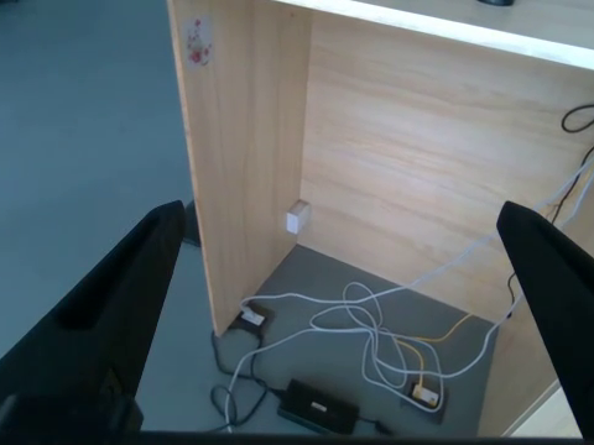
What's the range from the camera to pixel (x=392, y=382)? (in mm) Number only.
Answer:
1112
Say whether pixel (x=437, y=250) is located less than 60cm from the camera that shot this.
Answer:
No.
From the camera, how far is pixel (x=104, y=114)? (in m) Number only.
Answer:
2.005
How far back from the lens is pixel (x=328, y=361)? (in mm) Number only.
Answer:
1156
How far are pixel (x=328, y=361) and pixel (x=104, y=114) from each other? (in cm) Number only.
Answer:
160.6
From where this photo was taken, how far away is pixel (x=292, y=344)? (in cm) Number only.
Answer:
119.4
